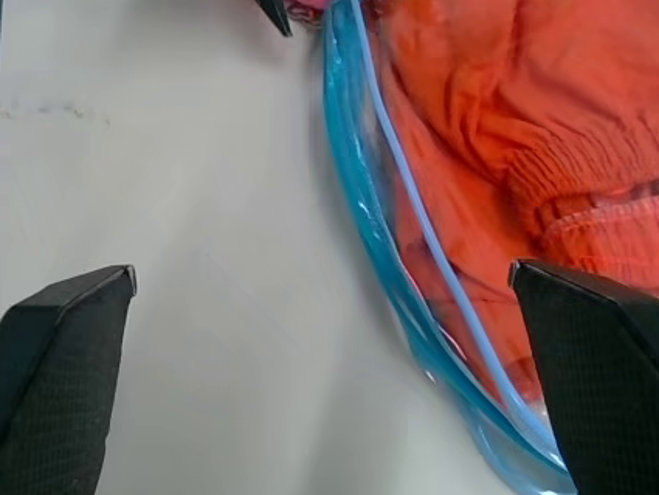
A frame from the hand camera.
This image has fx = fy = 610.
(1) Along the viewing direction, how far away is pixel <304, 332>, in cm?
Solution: 21.8 centimetres
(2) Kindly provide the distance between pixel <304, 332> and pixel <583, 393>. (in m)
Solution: 0.145 metres
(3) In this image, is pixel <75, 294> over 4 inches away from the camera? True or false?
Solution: false
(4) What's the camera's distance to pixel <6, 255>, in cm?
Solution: 21.9 centimetres
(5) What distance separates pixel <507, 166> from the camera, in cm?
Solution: 22.3 centimetres
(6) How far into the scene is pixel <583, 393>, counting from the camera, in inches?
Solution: 3.2 inches
